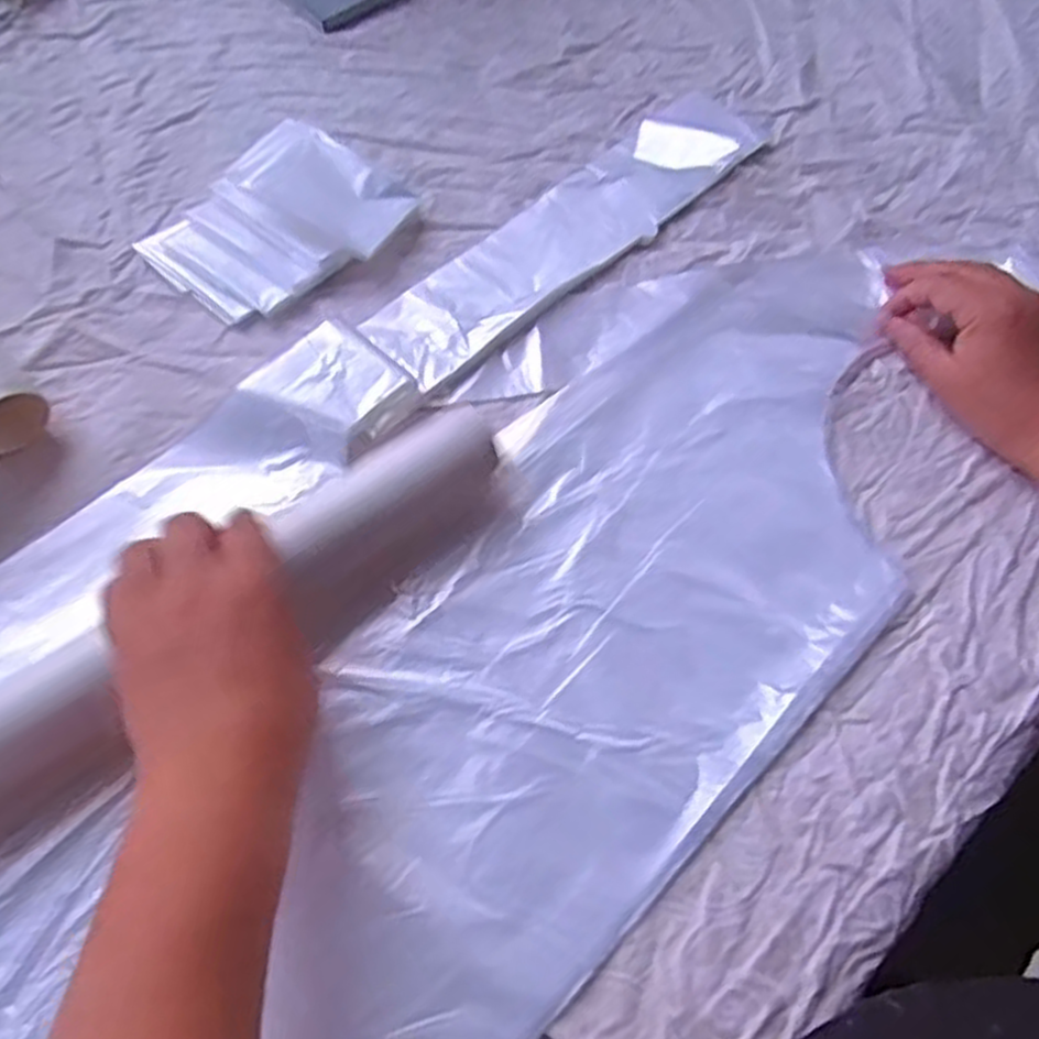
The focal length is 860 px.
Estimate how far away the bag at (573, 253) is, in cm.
51.4
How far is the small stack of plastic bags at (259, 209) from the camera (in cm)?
49.8
